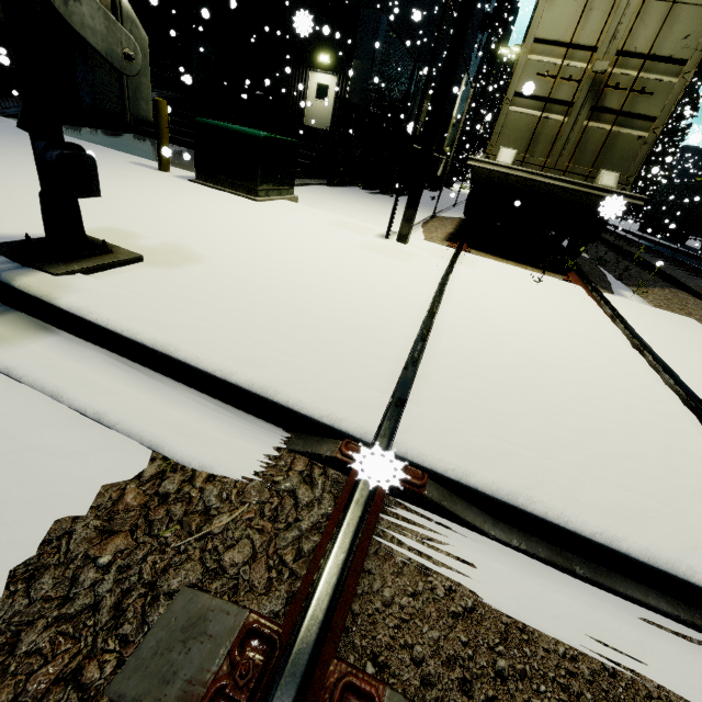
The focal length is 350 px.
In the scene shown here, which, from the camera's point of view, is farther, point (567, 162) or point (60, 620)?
point (567, 162)

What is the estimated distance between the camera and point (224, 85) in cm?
1914

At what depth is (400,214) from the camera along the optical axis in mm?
9641

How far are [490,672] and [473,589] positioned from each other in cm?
25

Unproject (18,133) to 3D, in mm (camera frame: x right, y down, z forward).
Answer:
(-6735, -4405, 7102)

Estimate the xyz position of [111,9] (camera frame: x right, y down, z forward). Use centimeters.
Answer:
(-146, -208, 214)

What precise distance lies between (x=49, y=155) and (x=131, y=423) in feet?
5.99

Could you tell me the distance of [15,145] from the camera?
6.03 metres

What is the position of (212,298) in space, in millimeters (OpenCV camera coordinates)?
(-1037, -389, 2623)

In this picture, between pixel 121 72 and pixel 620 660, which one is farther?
pixel 121 72

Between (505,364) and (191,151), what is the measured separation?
1235cm

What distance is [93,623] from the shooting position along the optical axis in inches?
42.1

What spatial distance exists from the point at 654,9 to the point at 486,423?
7154mm

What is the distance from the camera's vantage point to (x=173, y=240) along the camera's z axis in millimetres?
3490

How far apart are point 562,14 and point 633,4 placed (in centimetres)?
92

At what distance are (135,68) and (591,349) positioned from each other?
14.1 feet

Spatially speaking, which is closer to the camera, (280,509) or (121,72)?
(280,509)

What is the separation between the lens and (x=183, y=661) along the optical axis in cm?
98

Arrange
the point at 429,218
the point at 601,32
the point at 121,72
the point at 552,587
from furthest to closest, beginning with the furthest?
the point at 429,218 > the point at 601,32 > the point at 121,72 > the point at 552,587

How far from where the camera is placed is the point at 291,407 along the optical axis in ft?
5.90

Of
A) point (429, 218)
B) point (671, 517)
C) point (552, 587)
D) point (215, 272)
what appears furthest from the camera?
point (429, 218)

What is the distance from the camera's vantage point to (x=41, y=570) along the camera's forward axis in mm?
1191

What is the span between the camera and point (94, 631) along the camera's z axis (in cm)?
105
